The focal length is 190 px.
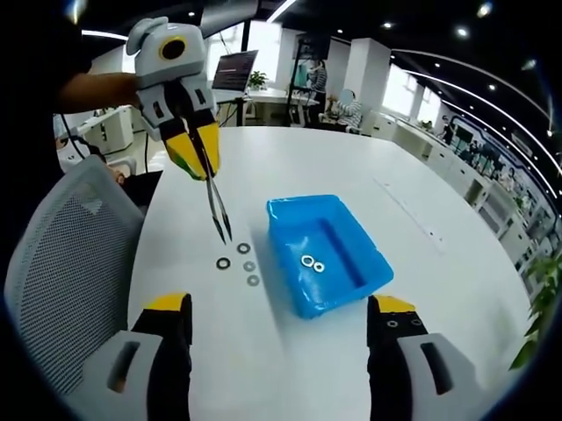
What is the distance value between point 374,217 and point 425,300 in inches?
7.92

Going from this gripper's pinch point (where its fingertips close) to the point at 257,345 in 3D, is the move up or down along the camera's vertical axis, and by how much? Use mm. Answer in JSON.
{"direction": "down", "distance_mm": 80}

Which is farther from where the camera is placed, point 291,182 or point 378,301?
point 291,182

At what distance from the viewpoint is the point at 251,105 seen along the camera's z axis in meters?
3.105

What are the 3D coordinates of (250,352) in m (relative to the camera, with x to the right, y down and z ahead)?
(-0.034, 0.147, 0.155)

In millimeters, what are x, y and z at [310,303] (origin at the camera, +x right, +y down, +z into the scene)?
(27, 85, 161)

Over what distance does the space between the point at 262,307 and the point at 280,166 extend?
0.357 m

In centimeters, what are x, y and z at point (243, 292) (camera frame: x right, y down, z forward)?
(-4.7, 9.6, 21.0)

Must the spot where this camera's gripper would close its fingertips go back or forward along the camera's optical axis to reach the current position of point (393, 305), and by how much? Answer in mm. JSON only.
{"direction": "back", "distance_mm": 42}

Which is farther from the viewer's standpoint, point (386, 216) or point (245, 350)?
point (386, 216)

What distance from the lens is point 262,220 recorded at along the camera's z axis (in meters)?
0.309

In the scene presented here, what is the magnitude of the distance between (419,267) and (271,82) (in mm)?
4342

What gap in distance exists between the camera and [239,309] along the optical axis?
193mm

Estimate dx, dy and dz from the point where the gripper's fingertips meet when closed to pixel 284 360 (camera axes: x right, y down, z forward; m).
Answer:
(-0.002, 0.094, 0.027)

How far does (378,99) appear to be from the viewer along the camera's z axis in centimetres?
330.7

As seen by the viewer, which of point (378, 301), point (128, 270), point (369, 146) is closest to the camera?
point (378, 301)

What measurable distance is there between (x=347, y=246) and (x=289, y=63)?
4.401 metres

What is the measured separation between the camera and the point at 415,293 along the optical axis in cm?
22.4

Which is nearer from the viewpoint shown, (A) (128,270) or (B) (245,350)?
(B) (245,350)

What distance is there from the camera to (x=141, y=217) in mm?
272

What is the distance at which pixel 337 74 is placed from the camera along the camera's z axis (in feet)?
10.881

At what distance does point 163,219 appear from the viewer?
27.6 centimetres

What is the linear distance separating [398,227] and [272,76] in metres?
4.249

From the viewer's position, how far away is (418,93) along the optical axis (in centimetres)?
350.5

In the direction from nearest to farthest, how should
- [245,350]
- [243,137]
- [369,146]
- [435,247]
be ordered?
[245,350] → [435,247] → [243,137] → [369,146]

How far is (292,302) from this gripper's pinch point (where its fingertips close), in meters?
0.095

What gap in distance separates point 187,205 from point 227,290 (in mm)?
186
